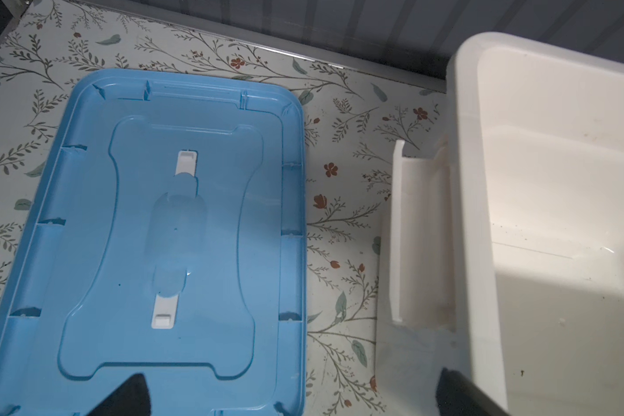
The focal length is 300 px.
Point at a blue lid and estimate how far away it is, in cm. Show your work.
Pixel: (157, 281)
Opposite edges: (13, 264), (304, 270)
Size in the image = √((304 - 13)² + (270 - 264)²) = 291 px
Actual size ≈ 24.9 cm
Distance from the camera = focal length × actual size / size in the image = 300 × 24.9 / 291 = 25.7 cm
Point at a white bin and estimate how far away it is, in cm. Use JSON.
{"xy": [551, 235], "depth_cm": 32.7}
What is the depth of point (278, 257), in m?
0.29
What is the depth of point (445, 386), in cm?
9.1
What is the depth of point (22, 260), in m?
0.25
